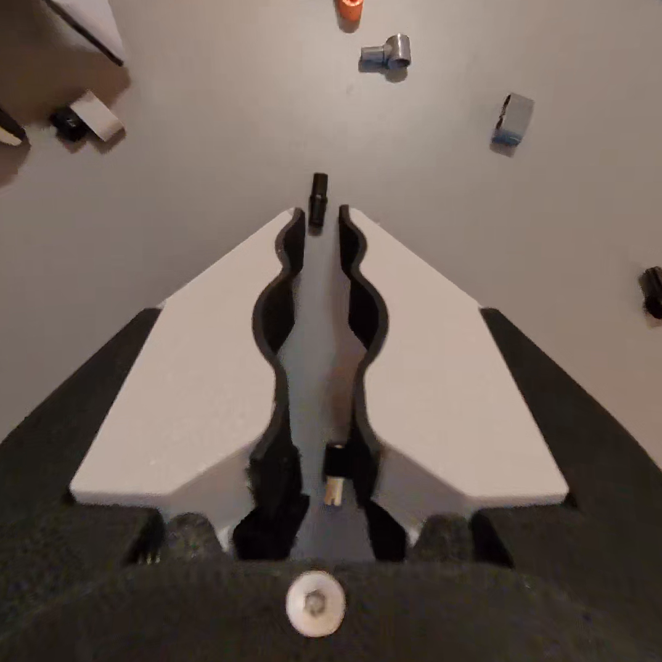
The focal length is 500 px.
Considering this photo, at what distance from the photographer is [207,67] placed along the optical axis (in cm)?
15.0

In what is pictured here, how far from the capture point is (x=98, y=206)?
15.0cm

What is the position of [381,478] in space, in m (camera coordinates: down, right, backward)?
(0.021, 0.007, -0.077)

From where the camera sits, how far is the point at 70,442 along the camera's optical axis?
0.071m

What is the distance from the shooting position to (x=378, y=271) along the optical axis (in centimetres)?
10.4

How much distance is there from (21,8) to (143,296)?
0.103 m

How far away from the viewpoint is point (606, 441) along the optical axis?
0.243ft

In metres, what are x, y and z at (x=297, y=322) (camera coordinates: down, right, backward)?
(-0.004, -0.011, -0.154)

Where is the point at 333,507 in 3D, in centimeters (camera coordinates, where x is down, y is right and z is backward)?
(5.0, 0.0, -15.6)

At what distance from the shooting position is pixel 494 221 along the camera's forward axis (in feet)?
0.508

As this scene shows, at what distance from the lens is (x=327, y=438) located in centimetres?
15.5

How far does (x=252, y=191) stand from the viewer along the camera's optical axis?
15.2cm

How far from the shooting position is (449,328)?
91mm
